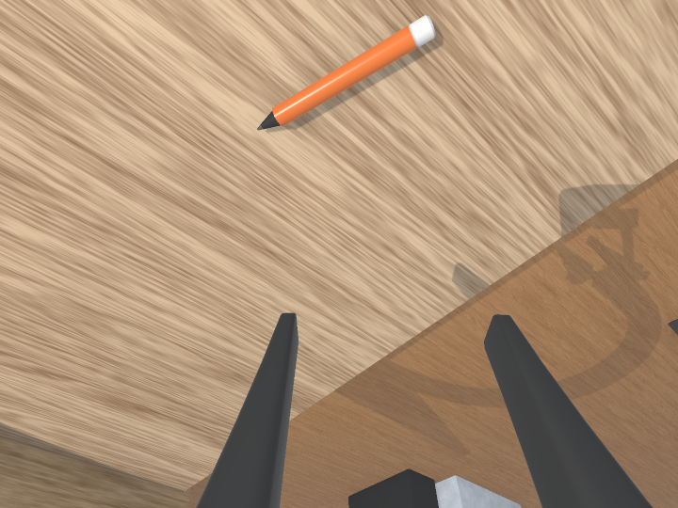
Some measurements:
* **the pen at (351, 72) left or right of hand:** left
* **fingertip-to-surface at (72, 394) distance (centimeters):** 38
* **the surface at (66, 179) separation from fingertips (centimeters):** 22
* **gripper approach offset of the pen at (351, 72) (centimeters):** 11
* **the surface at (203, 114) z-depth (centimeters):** 20
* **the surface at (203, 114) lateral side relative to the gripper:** left
